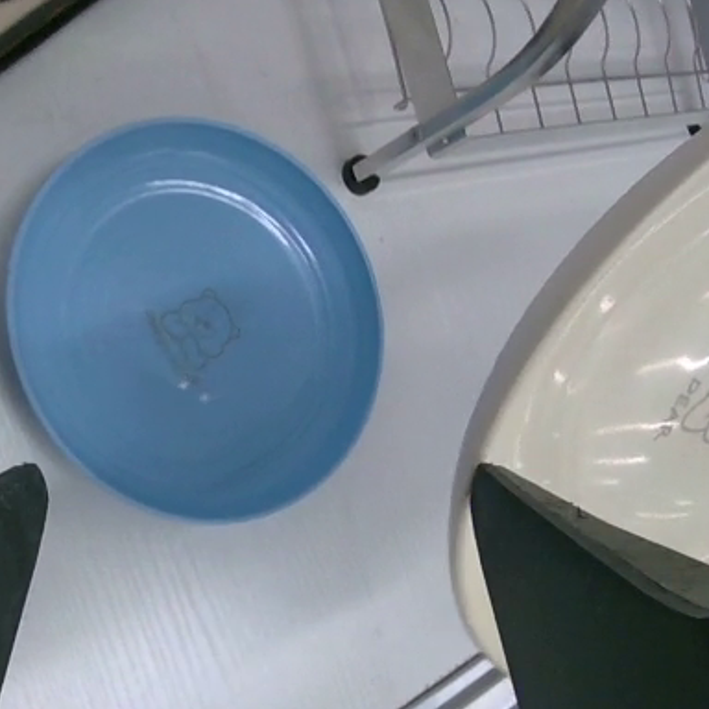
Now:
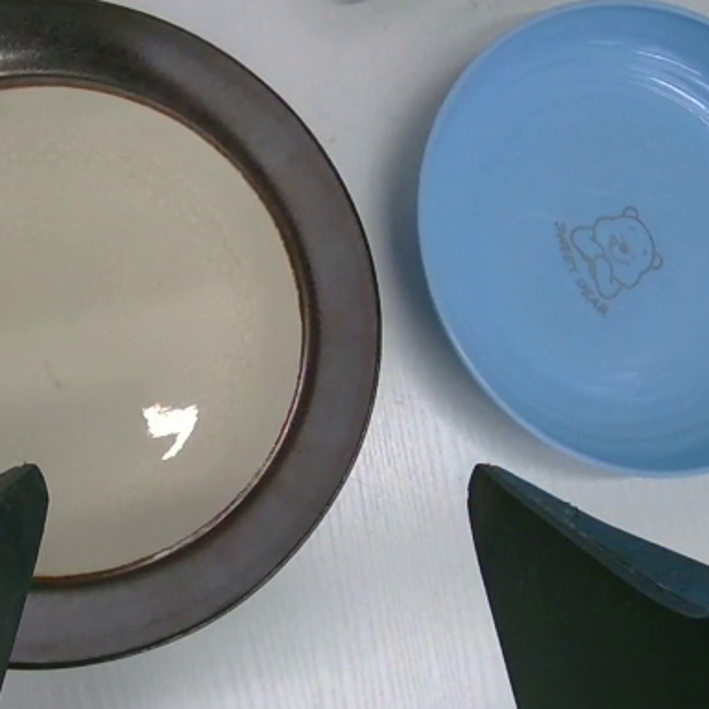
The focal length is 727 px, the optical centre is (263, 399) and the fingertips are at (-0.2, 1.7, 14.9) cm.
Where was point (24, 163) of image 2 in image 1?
out of view
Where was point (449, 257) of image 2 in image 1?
[45, 357]
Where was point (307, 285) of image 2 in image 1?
out of view
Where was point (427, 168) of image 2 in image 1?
[15, 274]
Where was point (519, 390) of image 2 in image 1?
[119, 466]
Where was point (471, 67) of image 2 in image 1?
[53, 178]
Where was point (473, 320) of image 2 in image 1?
[71, 409]
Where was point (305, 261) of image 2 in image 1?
out of view
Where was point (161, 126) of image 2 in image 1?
out of view
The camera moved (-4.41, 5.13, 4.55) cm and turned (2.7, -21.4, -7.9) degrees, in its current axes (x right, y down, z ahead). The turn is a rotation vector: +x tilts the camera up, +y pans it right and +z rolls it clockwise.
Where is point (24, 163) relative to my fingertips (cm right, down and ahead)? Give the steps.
In image 1: out of view, so can't triangulate
Estimated depth: about 25.7 cm
Right of the camera = (x - centre x) * depth / focal length = (24 - 263) * 25.7 / 727 = -8.4 cm
Down from the camera = (y - centre y) * depth / focal length = (163 - 399) * 25.7 / 727 = -8.3 cm
From the fingertips = (right, down, depth) - fingertips = (-8.4, -8.3, 25.7) - (-0.2, 1.7, 14.9) = (-8.2, -10.0, 10.8) cm
Is that point where the fingertips would close? no
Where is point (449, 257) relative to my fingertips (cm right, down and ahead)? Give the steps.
In image 1: (45, 357)
Lens distortion: small
With the camera's turn undone = (45, 357) rotated by (-2.7, 21.4, 7.9) degrees = (327, 383)
Disparity in y = 383 - 257 = 126 px
Pixels from centre = 383 - 399 = -16 px
Depth = (focal length * move down - pixels from centre * move ahead) / disparity = (727 * 5.13 - (-16) * 4.55) / 126 = (3729.51 - (-72.8)) / 126 = 3802.31 / 126 = 30.2 cm
Right of the camera = (x - centre x) * depth / focal length = (449 - 263) * 30.2 / 727 = 7.7 cm
Down from the camera = (y - centre y) * depth / focal length = (257 - 399) * 30.2 / 727 = -5.9 cm
From the fingertips = (right, down, depth) - fingertips = (7.7, -5.9, 30.2) - (-0.2, 1.7, 14.9) = (7.9, -7.6, 15.3) cm
Is that point where the fingertips would close? no
